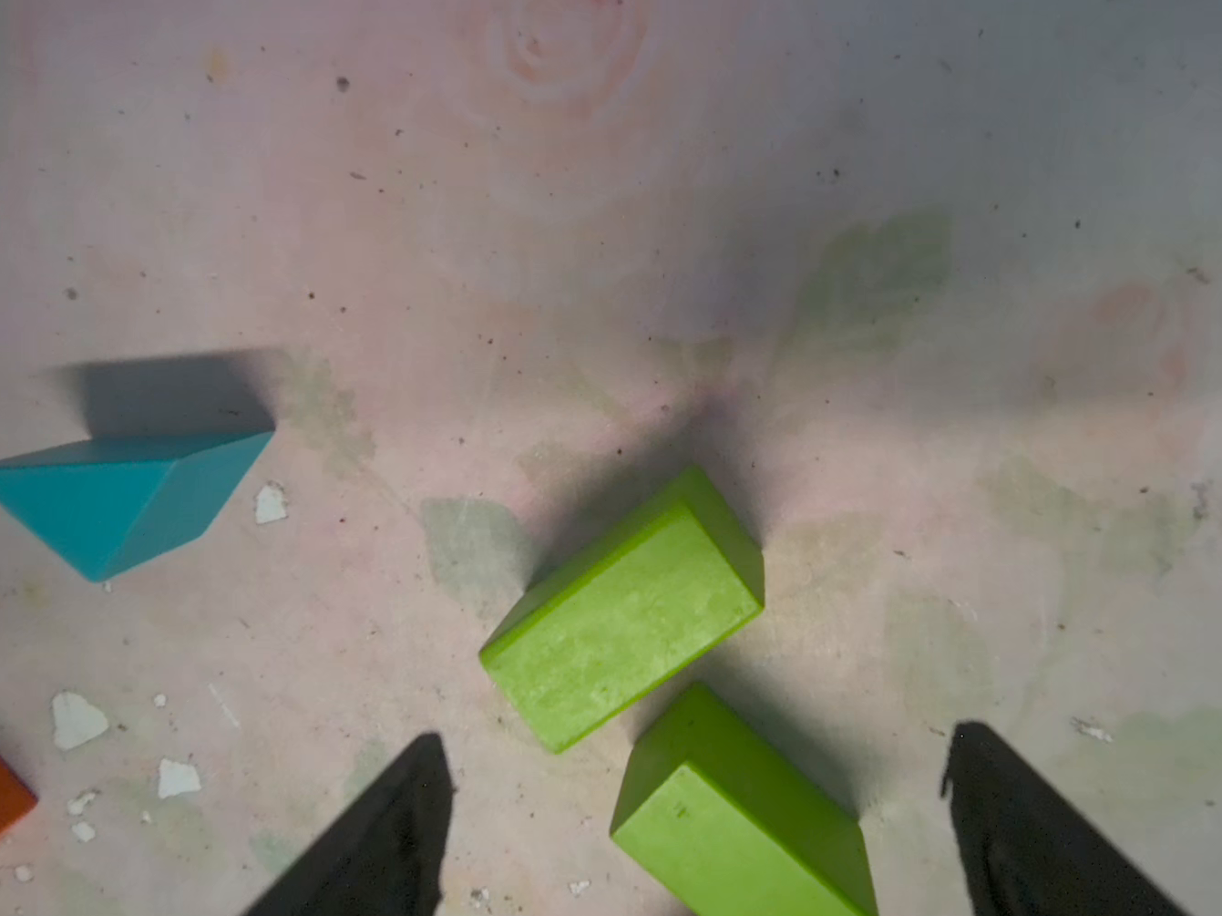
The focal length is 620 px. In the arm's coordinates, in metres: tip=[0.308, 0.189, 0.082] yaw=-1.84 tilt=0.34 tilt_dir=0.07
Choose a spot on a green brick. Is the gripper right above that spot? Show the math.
Green brick: pixel (645, 601)
Spot straight below the gripper: (707, 612)
Gap right in the picture ≈ -0.014 m
Gap up in the picture ≈ 0.002 m
Picture right, in the arm's axes = (cos(yaw), sin(yaw)) = (cos(-1.84), sin(-1.84)) = (-0.266, -0.964)
Picture up, in the arm's axes = (-sin(yaw), cos(yaw)) = (0.964, -0.266)
Move = gap right · picture right + gap up · picture up = -0.014 · (-0.266, -0.964) + 0.002 · (0.964, -0.266) = (0.006, 0.013) m
New position = tip + move = (0.308, 0.189) + (0.006, 0.013) = (0.314, 0.202) m
Distance to move = √(0.006² + 0.013²) = 0.014 m
Lined up (within 0.02 m)? 0.014 < 0.02, so yes
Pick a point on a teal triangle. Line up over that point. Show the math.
Teal triangle: pixel (117, 502)
Spot straight below the gripper: (707, 612)
Gap right in the picture ≈ -0.138 m
Gap up in the picture ≈ 0.020 m
Picture right, in the arm's axes = (cos(yaw), sin(yaw)) = (cos(-1.84), sin(-1.84)) = (-0.266, -0.964)
Picture up, in the arm's axes = (-sin(yaw), cos(yaw)) = (0.964, -0.266)
Move = gap right · picture right + gap up · picture up = -0.138 · (-0.266, -0.964) + 0.020 · (0.964, -0.266) = (0.056, 0.128) m
New position = tip + move = (0.308, 0.189) + (0.056, 0.128) = (0.364, 0.317) m
Distance to move = √(0.056² + 0.128²) = 0.140 m
Lined up before the move (within 0.02 m)? 0.140 ≥ 0.02, so no
